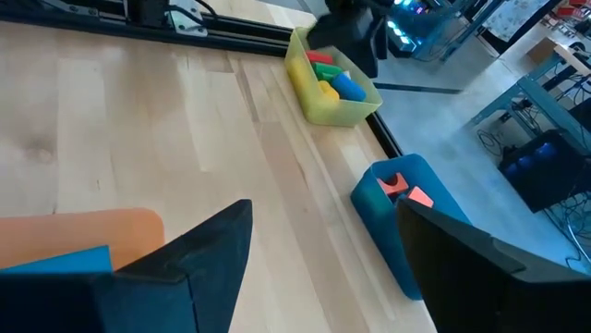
Which way is the teal bin located at (x=383, y=226) from the fingertips, left or right, and how far?
[A] left 10.9 cm [B] right 10.9 cm

B

I need the approach-axis distance from the fingertips to the teal bin located at (x=383, y=226).
[A] 6.7 cm [B] 3.5 cm [C] 24.8 cm [D] 12.9 cm

C

